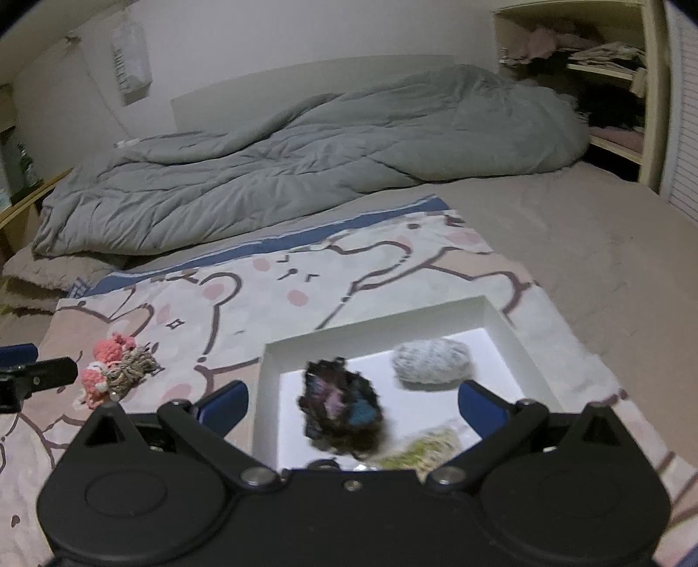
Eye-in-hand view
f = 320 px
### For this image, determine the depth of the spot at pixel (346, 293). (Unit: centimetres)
49.3

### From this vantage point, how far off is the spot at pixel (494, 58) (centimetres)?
104.4

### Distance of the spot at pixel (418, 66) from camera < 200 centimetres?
yes

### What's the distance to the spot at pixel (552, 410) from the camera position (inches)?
9.4

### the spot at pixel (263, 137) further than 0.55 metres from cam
yes

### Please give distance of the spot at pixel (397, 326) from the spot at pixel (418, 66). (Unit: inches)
47.3

